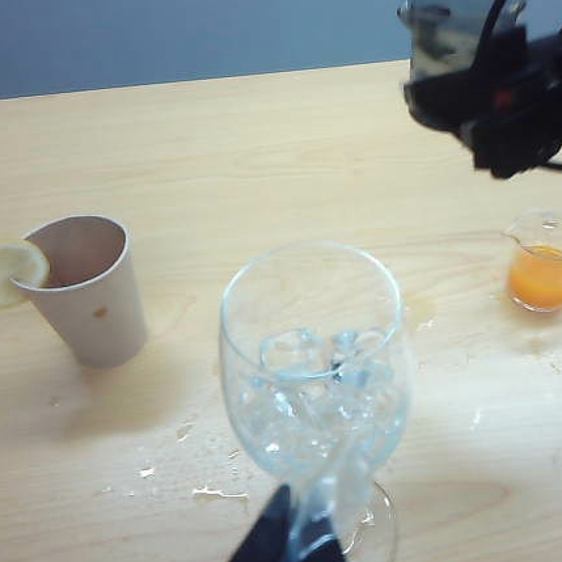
[request] Need to align with the small smoky-grey translucent measuring cup at pixel (455, 34): what's my horizontal and vertical correction? Report lengths in m.
[reply] 0.057 right, 0.039 up
[request] what is distance of the small smoky-grey translucent measuring cup at pixel (455, 34) to the camera
Report lengths in m.
[reply] 0.295
